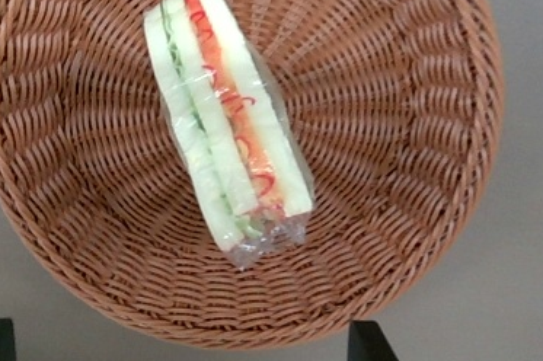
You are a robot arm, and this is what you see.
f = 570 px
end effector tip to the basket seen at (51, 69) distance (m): 0.224
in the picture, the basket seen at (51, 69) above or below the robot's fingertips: above
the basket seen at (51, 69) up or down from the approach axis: up
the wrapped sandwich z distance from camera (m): 0.267
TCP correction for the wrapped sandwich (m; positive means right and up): 0.012, 0.041
